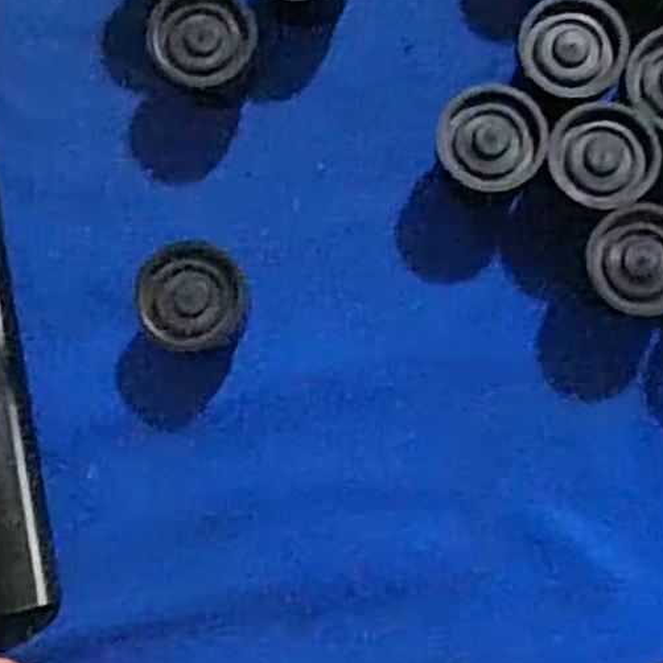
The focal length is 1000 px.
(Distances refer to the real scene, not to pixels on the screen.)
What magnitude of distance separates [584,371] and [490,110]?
9.5cm

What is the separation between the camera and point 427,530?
1.114 feet

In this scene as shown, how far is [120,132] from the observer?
0.357 meters

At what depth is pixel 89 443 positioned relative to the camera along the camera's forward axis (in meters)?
0.340

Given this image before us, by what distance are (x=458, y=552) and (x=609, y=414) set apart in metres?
0.070

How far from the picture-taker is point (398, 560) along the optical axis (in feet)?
1.109

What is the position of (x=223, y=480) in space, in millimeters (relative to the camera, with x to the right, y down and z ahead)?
(-36, 50, 341)

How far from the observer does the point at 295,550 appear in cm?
33.8

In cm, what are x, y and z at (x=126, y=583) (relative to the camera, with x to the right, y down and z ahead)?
(-6.7, 8.2, 33.3)

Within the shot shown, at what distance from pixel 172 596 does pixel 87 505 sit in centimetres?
4.1

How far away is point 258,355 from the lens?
0.346 metres

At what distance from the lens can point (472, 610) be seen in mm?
333

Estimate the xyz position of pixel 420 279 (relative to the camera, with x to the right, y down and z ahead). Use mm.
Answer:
(31, -18, 349)

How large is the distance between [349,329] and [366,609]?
0.094 m

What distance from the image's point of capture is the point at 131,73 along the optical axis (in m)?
0.358

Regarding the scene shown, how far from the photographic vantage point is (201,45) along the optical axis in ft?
1.080

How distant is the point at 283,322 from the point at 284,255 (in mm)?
24

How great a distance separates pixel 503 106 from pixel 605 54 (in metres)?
0.038
